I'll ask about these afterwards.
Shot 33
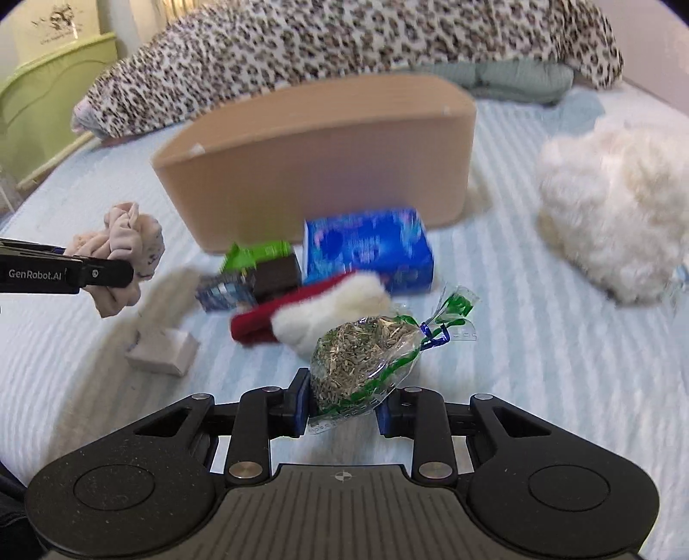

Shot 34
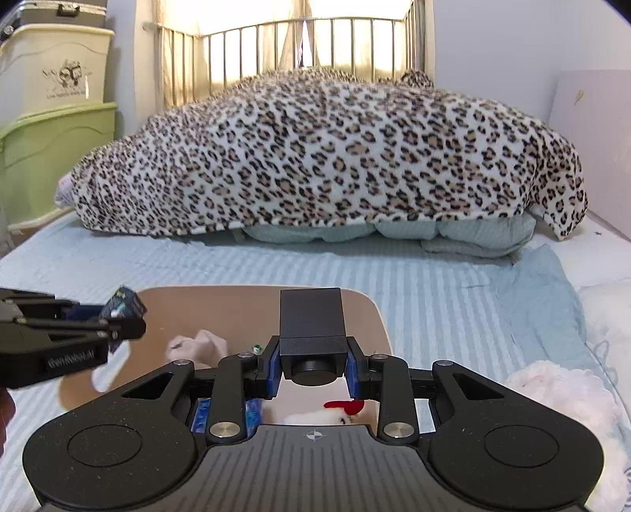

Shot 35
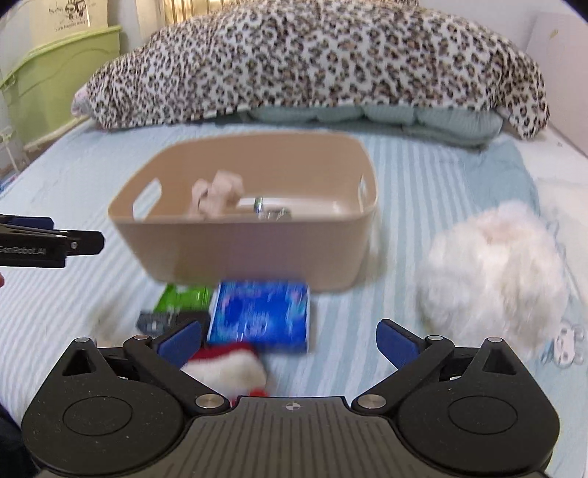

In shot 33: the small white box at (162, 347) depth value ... 8.6 inches
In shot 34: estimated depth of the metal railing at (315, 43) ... 55.5 inches
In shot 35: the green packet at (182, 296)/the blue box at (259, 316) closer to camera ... the blue box
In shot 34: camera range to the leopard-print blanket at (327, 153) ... 20.7 inches
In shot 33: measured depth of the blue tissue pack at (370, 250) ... 8.9 inches
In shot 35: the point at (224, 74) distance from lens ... 22.4 inches
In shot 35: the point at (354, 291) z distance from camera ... 12.2 inches
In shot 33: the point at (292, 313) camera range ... 7.6 inches
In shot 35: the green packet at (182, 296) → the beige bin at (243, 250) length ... 4.1 inches
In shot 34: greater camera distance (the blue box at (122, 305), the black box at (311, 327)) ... the blue box
